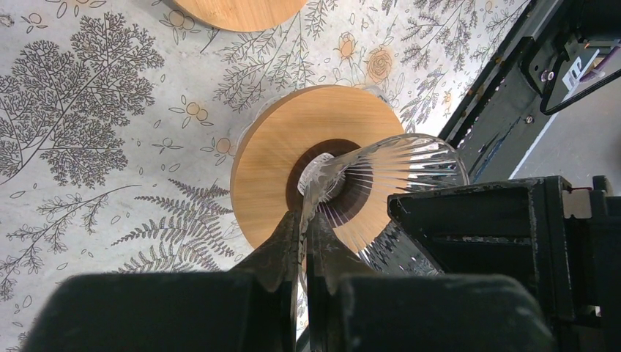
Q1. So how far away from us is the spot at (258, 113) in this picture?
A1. 25.8 cm

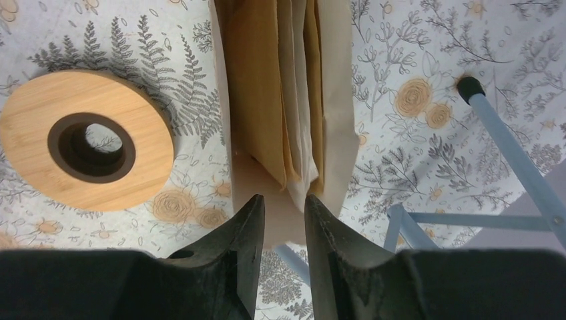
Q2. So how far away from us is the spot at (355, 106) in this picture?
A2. 28.0 cm

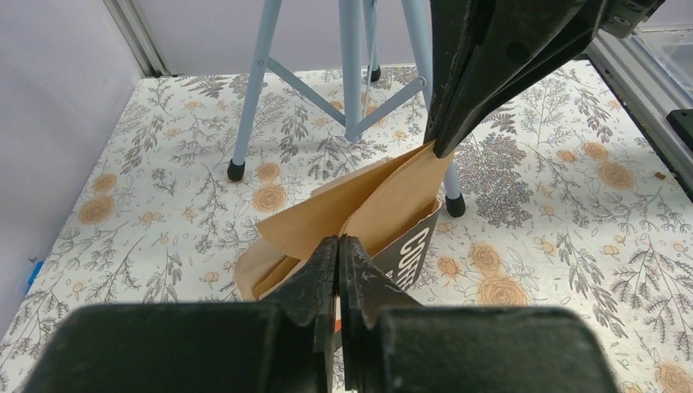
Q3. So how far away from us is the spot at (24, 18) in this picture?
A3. 37.5 cm

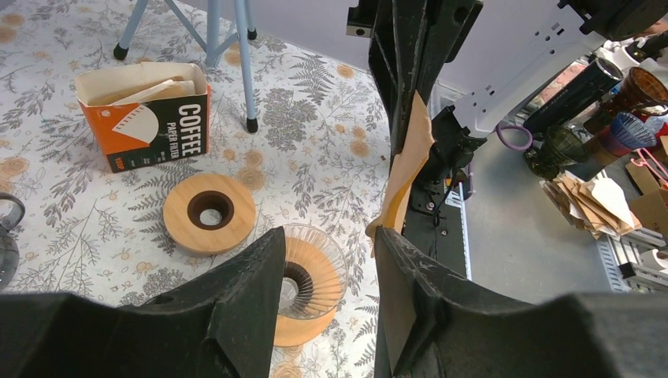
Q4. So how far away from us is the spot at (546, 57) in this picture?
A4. 42.4 cm

